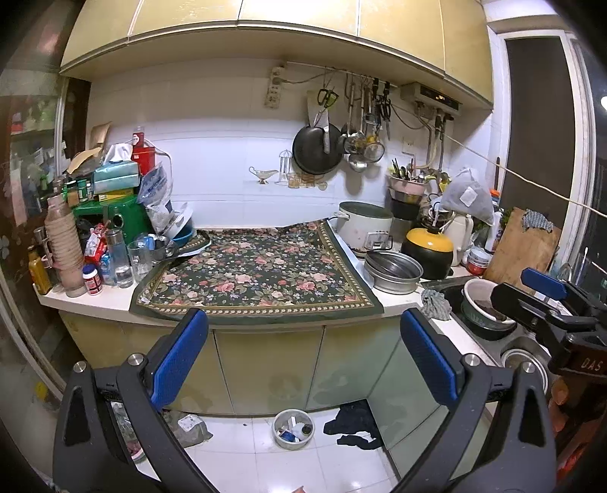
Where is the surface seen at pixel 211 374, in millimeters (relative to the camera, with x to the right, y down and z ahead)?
(-327, 459, 684)

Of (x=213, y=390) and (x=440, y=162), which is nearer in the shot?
(x=213, y=390)

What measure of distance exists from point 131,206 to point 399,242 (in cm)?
117.1

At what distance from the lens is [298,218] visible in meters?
1.099

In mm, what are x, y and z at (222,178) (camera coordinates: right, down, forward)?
(-353, -287, 947)

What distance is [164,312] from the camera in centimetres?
53.0

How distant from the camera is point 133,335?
54.0cm

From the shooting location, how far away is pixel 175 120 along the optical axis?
78.5cm

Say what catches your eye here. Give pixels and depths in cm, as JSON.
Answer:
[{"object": "yellow-lidded cooker", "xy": [429, 246], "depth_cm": 83.0}, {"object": "green box", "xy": [125, 220], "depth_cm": 62.0}, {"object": "dark cloth", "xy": [355, 426], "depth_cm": 88.2}, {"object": "grey bag", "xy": [191, 426], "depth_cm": 73.3}, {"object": "small round metal bin", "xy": [293, 429], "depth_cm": 77.5}, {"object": "floral cloth", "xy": [258, 272], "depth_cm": 78.5}]

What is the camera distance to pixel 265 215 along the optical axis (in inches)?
41.74

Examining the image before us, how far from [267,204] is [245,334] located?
23.93 inches

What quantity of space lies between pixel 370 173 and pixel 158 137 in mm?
1009

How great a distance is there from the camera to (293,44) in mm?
598

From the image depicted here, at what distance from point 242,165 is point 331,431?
1325 millimetres

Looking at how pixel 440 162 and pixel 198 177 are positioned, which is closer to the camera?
pixel 198 177

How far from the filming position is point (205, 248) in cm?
89.9

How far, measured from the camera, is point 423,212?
109.2 centimetres
